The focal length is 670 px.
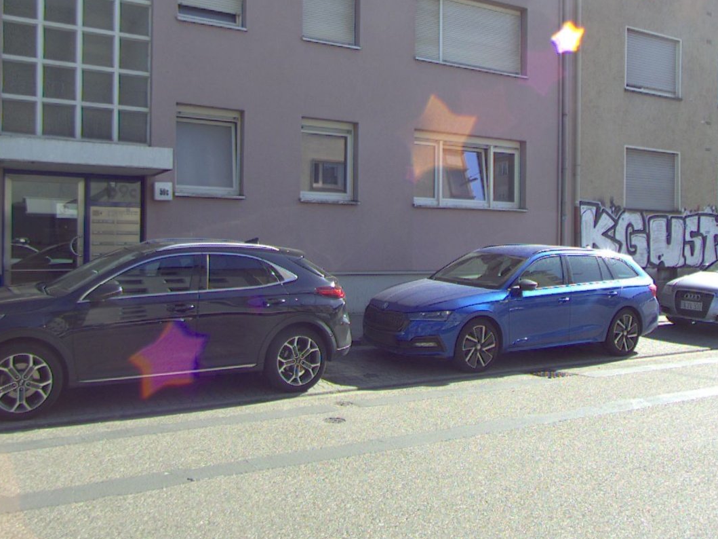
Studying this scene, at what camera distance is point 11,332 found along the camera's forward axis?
5726 mm

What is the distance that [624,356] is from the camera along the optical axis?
9300mm

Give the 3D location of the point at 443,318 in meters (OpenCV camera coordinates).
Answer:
(0.99, 0.55, 7.95)

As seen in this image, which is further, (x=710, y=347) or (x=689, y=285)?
(x=689, y=285)

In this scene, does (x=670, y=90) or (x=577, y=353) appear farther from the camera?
(x=670, y=90)

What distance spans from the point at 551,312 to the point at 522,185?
19.9 feet

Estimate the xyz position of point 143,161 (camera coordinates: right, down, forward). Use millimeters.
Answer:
(-3065, -1475, 9325)

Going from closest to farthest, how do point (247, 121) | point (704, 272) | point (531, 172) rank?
point (247, 121) → point (704, 272) → point (531, 172)

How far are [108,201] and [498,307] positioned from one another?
617cm

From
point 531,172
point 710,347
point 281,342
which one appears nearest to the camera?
point 281,342

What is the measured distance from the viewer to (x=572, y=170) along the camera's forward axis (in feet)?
49.6

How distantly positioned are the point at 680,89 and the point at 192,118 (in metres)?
12.8

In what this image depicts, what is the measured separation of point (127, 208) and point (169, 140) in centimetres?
123

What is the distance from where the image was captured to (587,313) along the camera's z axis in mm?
9228

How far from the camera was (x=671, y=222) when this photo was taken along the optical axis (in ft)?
56.7

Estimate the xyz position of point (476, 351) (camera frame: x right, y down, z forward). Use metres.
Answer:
(1.42, 0.94, 8.19)

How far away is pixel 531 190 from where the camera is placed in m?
14.6

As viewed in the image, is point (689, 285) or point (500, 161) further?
point (500, 161)

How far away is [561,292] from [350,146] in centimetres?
508

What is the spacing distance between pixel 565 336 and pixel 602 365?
0.66m

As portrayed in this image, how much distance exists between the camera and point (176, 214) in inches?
420

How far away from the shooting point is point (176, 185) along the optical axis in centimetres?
1089

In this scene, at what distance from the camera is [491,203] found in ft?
45.8
